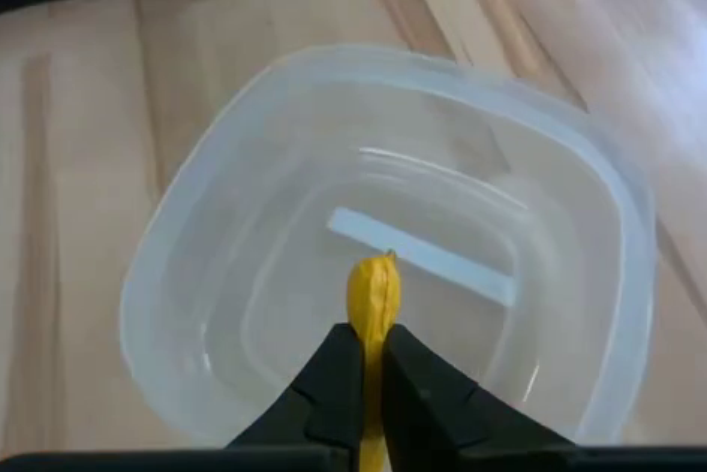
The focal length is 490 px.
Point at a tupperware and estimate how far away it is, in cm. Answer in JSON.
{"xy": [575, 159], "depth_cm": 22.6}
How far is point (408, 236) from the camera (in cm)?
21.6
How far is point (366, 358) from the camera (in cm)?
9.3
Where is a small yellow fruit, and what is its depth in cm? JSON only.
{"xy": [372, 300], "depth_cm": 10.2}
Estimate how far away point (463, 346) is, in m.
0.197
